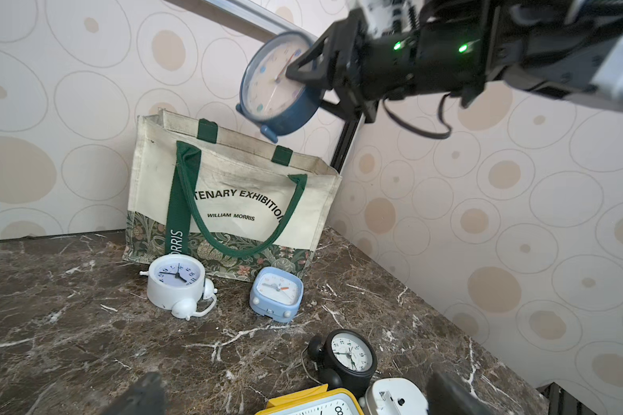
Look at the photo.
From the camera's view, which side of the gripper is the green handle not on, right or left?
right
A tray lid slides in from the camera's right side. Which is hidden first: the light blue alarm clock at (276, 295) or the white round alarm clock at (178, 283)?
the light blue alarm clock
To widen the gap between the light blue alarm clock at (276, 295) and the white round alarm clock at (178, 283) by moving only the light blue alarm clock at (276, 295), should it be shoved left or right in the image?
right
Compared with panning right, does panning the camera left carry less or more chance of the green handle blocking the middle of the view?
more
